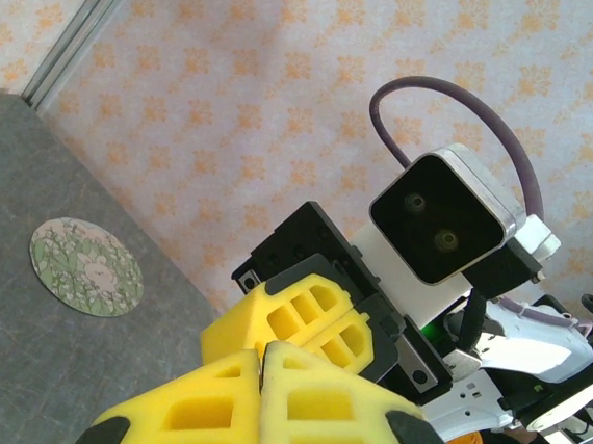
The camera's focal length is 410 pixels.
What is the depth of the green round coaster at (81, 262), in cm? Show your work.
True span: about 17.6 cm
Opposite edges: (43, 224), (129, 310)
Span in pixels = sqrt((129 - 43)^2 + (310 - 224)^2) = 122 px
Distance from the camera = focal length * true span / span in pixels = 410 * 17.6 / 122 = 59.1 cm
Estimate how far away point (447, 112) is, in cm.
67.5
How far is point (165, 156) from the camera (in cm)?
80.7
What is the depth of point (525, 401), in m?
0.426
